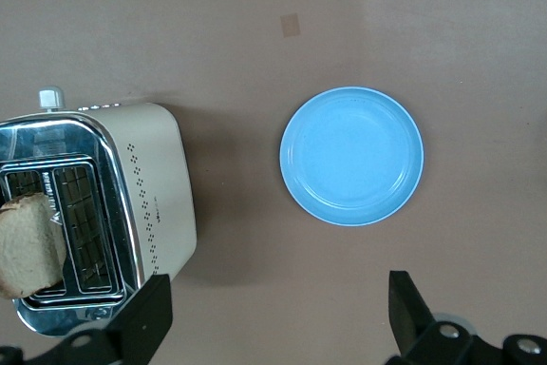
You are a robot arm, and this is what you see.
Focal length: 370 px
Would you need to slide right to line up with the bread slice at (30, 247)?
no

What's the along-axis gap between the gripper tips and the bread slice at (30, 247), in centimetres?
20.8

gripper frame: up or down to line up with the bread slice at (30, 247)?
down

